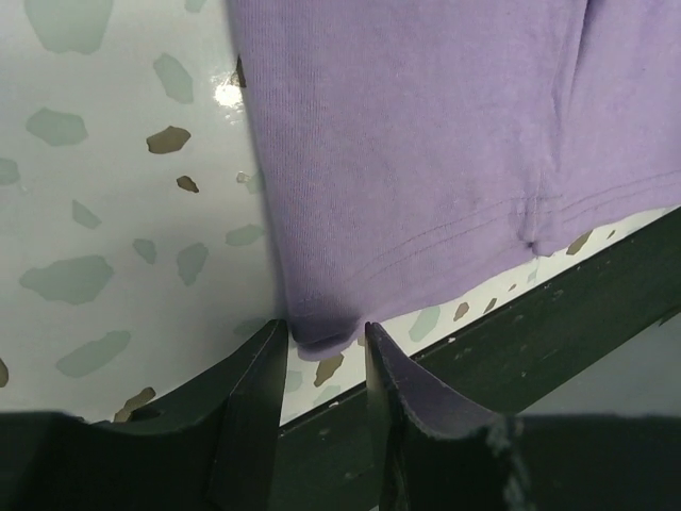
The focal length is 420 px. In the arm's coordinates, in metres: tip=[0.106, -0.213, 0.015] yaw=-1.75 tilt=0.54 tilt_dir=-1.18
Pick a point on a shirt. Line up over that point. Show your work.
Shirt: pixel (426, 138)
Where the gripper would land: (324, 326)
Gap right in the picture ≈ 0.040 m
Gap up in the picture ≈ 0.061 m
Picture right, in the arm's axes = (cos(yaw), sin(yaw)) = (cos(-1.75), sin(-1.75)) = (-0.178, -0.984)
Picture up, in the arm's axes = (-sin(yaw), cos(yaw)) = (0.984, -0.178)
Move = gap right × picture right + gap up × picture up = 0.040 × (-0.178, -0.984) + 0.061 × (0.984, -0.178) = (0.053, -0.050) m
New position = tip + move = (0.106, -0.213) + (0.053, -0.050) = (0.159, -0.263) m
Length of the move = √(0.053² + (-0.050)²) = 0.073 m
Lined up before moving (within 0.02 m)? 0.073 ≥ 0.02, so no
